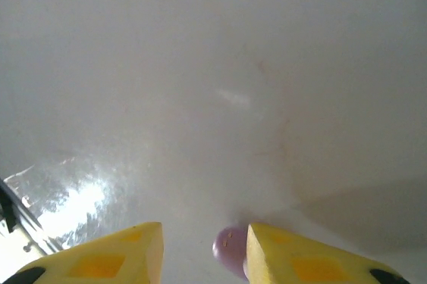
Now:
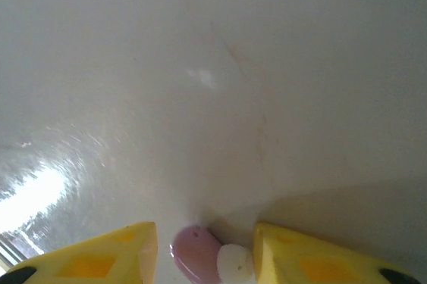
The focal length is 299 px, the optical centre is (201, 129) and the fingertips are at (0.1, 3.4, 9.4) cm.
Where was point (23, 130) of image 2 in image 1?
[81, 137]
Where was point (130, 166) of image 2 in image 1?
[173, 168]
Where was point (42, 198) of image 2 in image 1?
[92, 199]
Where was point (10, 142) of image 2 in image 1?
[70, 148]
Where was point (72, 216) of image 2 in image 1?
[118, 216]
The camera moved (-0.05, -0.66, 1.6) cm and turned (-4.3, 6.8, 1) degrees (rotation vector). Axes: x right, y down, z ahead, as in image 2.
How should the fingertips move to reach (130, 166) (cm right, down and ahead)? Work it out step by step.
Same point in image 1: (173, 168)
Lens distortion: small
Without the rotation = (173, 168) rotated by (4.3, -6.8, -1) degrees = (137, 147)
Parallax in y = 147 − 166 = -19 px
Pixels from centre = 147 − 129 = 18 px
Depth = (focal length × move down − pixels from centre × move ahead) / parallax = (299 × (-0.66) − 18 × 1.6) / (-19) = (-197.34 − 28.8) / (-19) = -226.14 / (-19) = 11.9 cm
Right of the camera = (x − centre x) × depth / focal length = (130 − 201) × 11.9 / 299 = -2.8 cm
Down from the camera = (y − centre y) × depth / focal length = (166 − 129) × 11.9 / 299 = 1.5 cm
From the fingertips = (right, down, depth) − fingertips = (-2.8, 1.5, 11.9) − (0.1, 3.4, 9.4) = (-2.9, -1.9, 2.5) cm
Between the fingers? no
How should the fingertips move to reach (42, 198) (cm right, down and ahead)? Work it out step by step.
Same point in image 1: (92, 199)
Lens distortion: small
Without the rotation = (92, 199) rotated by (4.3, -6.8, -1) degrees = (53, 181)
Parallax in y = 181 − 198 = -17 px
Pixels from centre = 181 − 129 = 52 px
Depth = (focal length × move down − pixels from centre × move ahead) / parallax = (299 × (-0.66) − 52 × 1.6) / (-17) = (-197.34 − 83.2) / (-17) = -280.54 / (-17) = 16.5 cm
Right of the camera = (x − centre x) × depth / focal length = (42 − 201) × 16.5 / 299 = -8.8 cm
Down from the camera = (y − centre y) × depth / focal length = (198 − 129) × 16.5 / 299 = 3.8 cm
From the fingertips = (right, down, depth) − fingertips = (-8.8, 3.8, 16.5) − (0.1, 3.4, 9.4) = (-8.9, 0.4, 7.1) cm
Between the fingers? no
